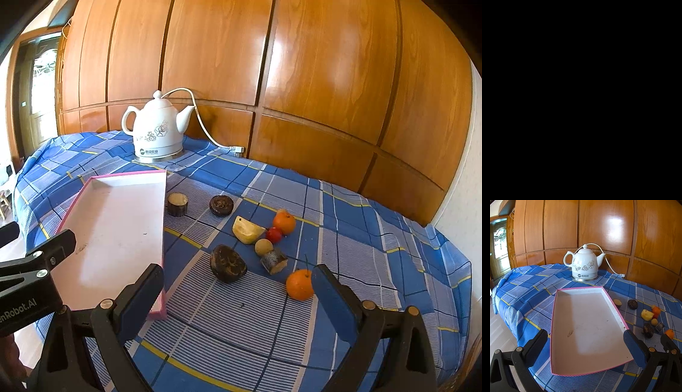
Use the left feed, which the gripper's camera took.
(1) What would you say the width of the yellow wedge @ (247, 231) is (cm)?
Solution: 4.6 cm
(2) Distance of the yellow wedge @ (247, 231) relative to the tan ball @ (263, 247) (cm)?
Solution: 3.3 cm
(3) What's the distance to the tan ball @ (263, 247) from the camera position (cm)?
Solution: 26.0 cm
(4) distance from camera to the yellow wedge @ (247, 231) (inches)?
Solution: 10.7 in
